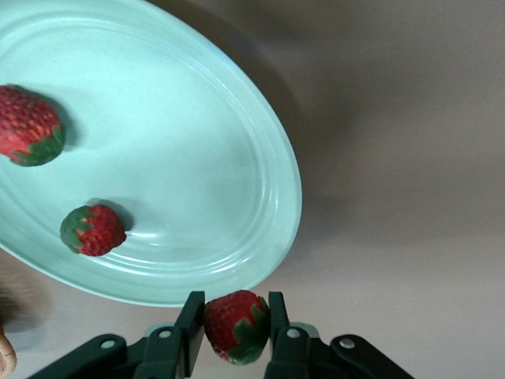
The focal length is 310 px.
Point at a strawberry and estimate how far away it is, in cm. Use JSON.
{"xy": [235, 317], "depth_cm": 13.2}
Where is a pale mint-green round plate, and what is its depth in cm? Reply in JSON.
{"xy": [176, 142], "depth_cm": 16.1}
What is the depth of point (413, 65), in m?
0.133
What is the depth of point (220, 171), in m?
0.169
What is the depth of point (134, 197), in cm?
18.7
